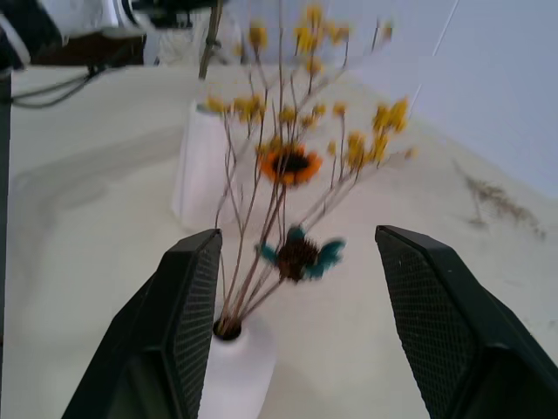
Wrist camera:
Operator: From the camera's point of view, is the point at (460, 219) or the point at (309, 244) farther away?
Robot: The point at (460, 219) is farther.
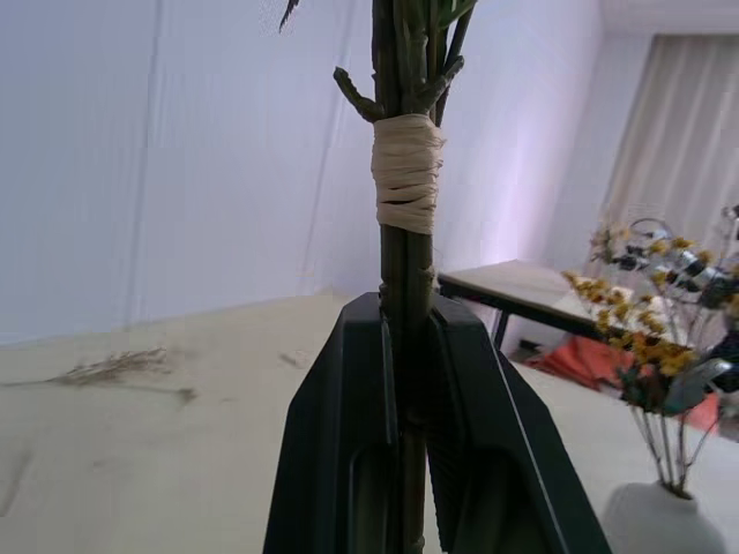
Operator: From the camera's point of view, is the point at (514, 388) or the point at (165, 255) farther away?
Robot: The point at (165, 255) is farther.
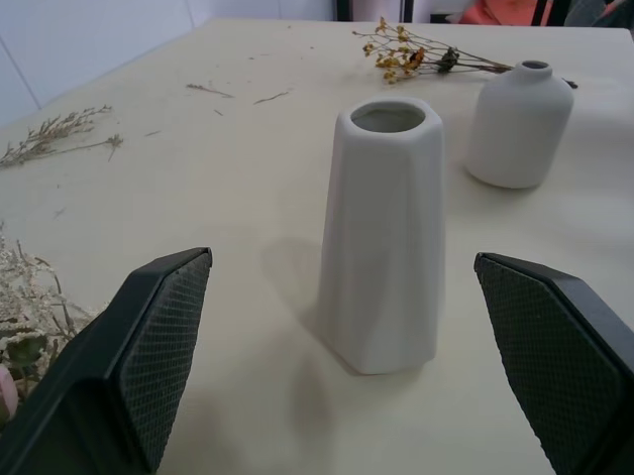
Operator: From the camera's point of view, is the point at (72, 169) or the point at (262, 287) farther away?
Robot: The point at (72, 169) is farther.
